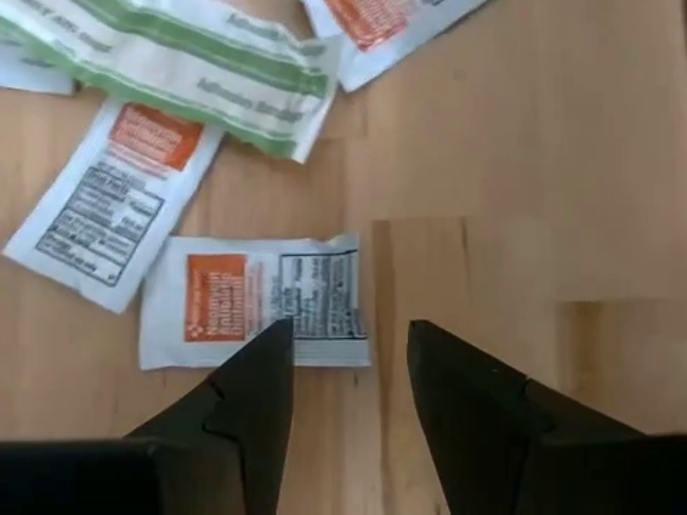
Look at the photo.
1. How far is it from pixel [422, 120] over to pixel [156, 60], in millimeters? Digits only.
70
2. distance from camera to pixel [156, 60], in millimeters? Digits only.
112
3. How far into the scene is pixel [568, 215], counting from the camera, in millimeters? Digits only.
125
4. If I'm looking through this camera, how far away is pixel [634, 149], in millimeters? Digits only.
128
5. What's the depth of pixel [364, 86] in this frame, in millimeters? Digits only.
122
6. Can you measure pixel [568, 215] to pixel [364, 86], in millimeters? Digits only.
64
7. What's the depth of pixel [644, 404] in this frame, in millimeters? Digits only.
123
8. How far back from the lens is pixel [422, 120], in millimeters? Digits only.
123
